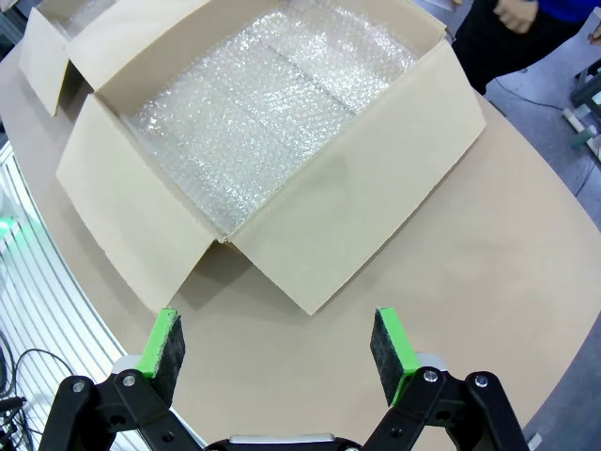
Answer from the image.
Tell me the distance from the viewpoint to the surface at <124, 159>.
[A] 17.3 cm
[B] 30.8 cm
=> [B]
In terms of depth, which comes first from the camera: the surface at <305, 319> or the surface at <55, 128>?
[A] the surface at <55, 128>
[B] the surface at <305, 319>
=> [B]
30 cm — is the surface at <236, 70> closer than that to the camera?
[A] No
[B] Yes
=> [A]
